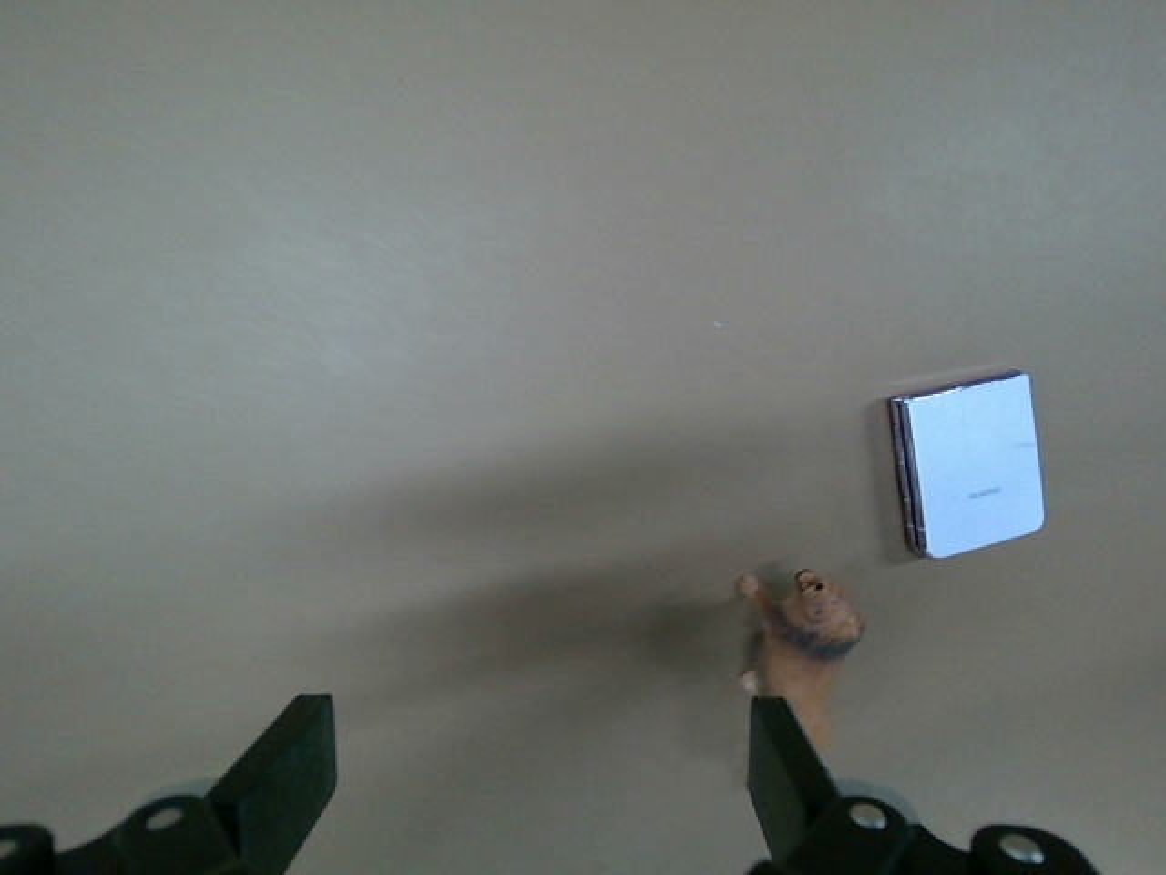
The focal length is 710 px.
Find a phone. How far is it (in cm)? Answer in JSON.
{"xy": [970, 465], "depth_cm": 35.7}
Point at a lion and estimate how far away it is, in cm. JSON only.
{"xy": [809, 648], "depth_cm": 30.1}
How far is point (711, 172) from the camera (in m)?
0.34
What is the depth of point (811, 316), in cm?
35.2
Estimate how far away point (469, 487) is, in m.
0.33
